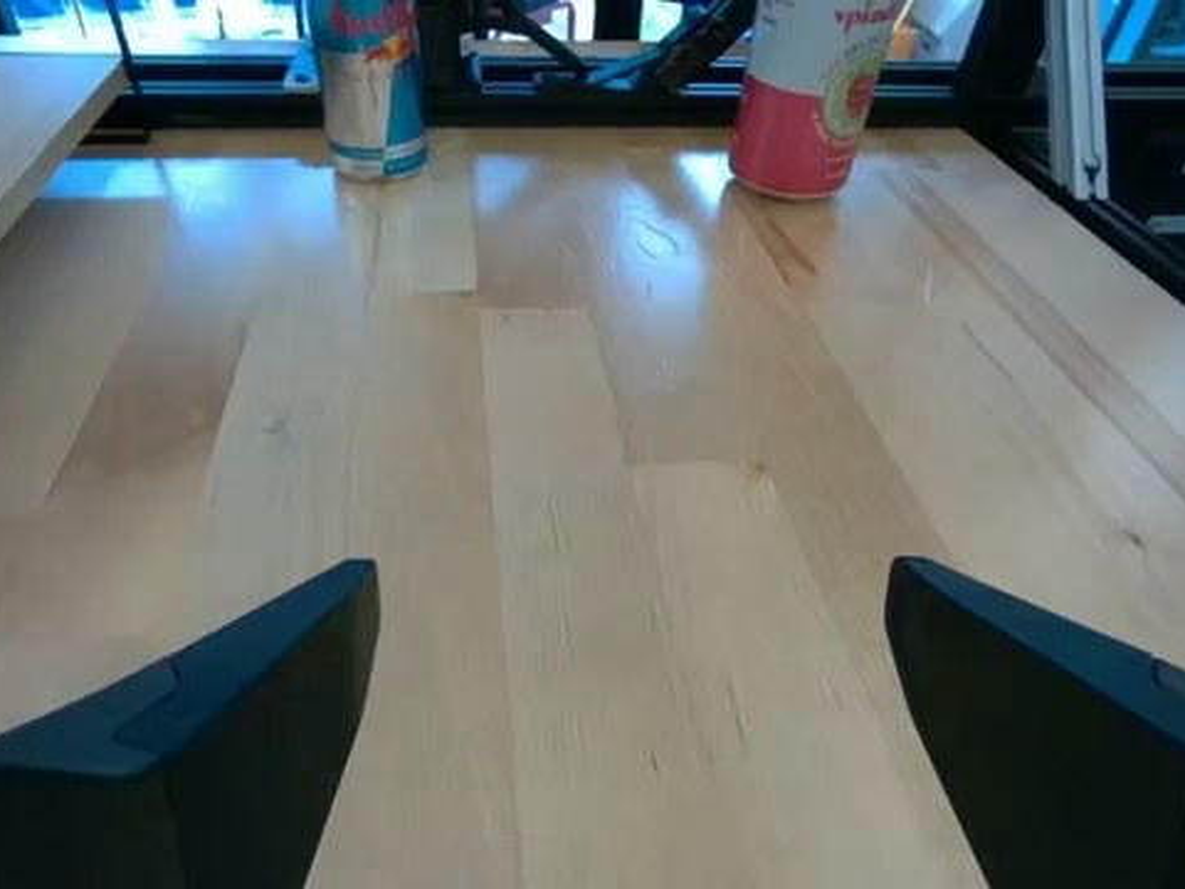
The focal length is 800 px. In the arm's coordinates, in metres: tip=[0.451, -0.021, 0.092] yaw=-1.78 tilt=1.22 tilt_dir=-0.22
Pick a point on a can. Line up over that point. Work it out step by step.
Can: pixel (820, 38)
Where the gripper would land: below the picture
Error right in the picture ≈ 0.116 m
Error up in the picture ≈ 0.332 m
Picture right, in the arm's axes = (cos(yaw), sin(yaw)) = (cos(-1.78), sin(-1.78)) = (-0.208, -0.978)
Picture up, in the arm's axes = (-sin(yaw), cos(yaw)) = (0.978, -0.208)
Move = error right · picture right + error up · picture up = 0.116 · (-0.208, -0.978) + 0.332 · (0.978, -0.208) = (0.301, -0.183) m
New position = tip + move = (0.451, -0.021) + (0.301, -0.183) = (0.752, -0.204) m
Distance to move = √(0.301² + (-0.183)²) = 0.352 m
Lined up already (within 0.02 m)? 0.352 ≥ 0.02, so no
